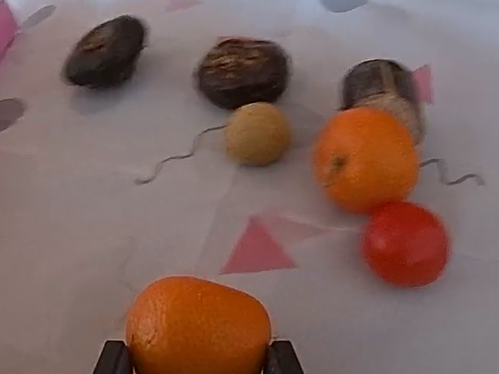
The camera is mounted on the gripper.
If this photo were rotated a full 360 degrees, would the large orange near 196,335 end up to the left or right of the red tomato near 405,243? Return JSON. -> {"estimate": "left"}
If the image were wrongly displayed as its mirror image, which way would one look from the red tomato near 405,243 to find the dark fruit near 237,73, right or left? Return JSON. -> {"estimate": "right"}
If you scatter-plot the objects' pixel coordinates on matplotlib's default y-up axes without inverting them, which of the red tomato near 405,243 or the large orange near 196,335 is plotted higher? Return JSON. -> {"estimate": "the large orange"}
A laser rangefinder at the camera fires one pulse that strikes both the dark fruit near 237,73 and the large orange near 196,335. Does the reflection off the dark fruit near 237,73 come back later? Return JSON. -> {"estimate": "yes"}
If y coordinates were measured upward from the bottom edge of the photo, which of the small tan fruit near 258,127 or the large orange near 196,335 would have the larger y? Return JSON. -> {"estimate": "the small tan fruit"}
